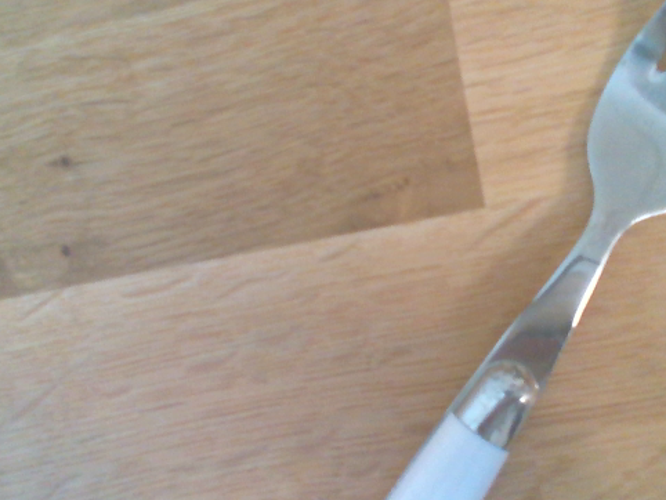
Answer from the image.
Input: From where this photo was taken, how far away is the spot at (x=102, y=272)? Use a full sentence.
Output: The estimated depth of the spot at (x=102, y=272) from the camera is 17.5 cm.
Input: Can you tell how far the spot at (x=406, y=95) is from the camera? Use a full sentence.
Output: By my estimate, the spot at (x=406, y=95) is 16.8 cm from the camera.
Input: Guess how far the spot at (x=546, y=187) is from the lens. Use a full sentence.
Output: The spot at (x=546, y=187) lies at roughly 16.8 cm from the camera.
Input: What's the camera's distance to the spot at (x=422, y=116)? Use a full sentence.
Output: The depth at the spot at (x=422, y=116) is 16.8 cm.
Input: How far away does the spot at (x=440, y=334) sit from the point where this was shot? Use a full sentence.
Output: By my estimate, the spot at (x=440, y=334) is 17.2 cm from the camera.
Input: does the spot at (x=127, y=383) sit further than 24 cm away from the lens
Reply YES or NO.
Output: NO.
Input: The spot at (x=341, y=108) is how far from the camera? Use a full sentence.
Output: Along the camera's viewing axis, the spot at (x=341, y=108) is 16.9 cm out.
